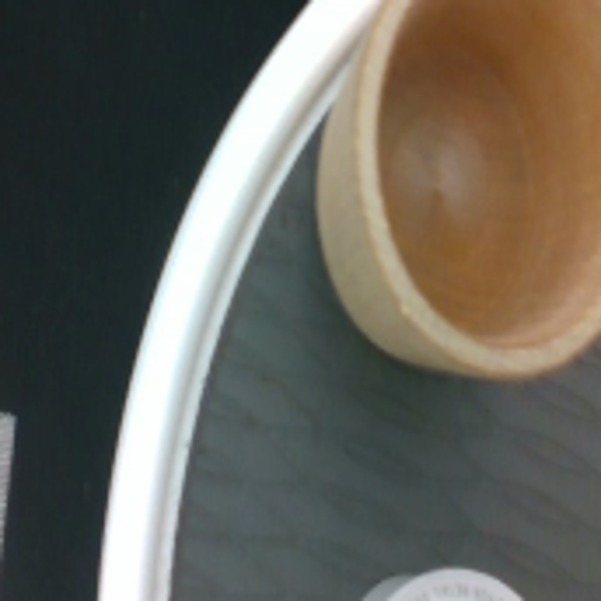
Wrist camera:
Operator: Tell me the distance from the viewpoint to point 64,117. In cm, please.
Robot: 40.4 centimeters
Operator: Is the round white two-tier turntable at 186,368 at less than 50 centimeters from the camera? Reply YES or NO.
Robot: YES
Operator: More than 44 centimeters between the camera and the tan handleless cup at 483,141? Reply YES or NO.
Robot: NO
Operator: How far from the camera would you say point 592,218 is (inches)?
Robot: 7.1 inches
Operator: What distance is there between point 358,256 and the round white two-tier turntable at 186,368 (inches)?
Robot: 2.5 inches
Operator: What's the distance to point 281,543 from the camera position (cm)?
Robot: 22.4 centimeters
